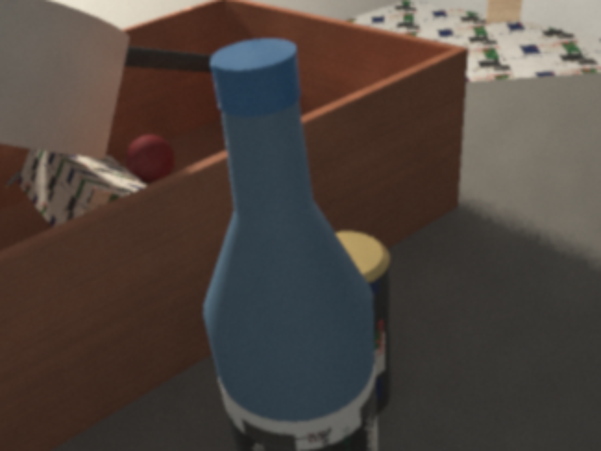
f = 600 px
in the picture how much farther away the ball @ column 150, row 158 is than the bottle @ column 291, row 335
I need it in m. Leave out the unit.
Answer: 0.410
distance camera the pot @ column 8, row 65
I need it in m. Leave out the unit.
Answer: 0.424
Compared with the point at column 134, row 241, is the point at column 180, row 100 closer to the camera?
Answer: no
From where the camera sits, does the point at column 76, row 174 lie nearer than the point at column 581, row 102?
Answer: yes
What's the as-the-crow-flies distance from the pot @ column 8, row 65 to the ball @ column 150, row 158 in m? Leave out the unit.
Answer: 0.234
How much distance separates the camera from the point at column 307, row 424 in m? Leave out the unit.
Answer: 0.262
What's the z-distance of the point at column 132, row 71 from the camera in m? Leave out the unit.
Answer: 0.758
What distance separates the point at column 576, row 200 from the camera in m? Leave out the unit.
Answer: 0.637
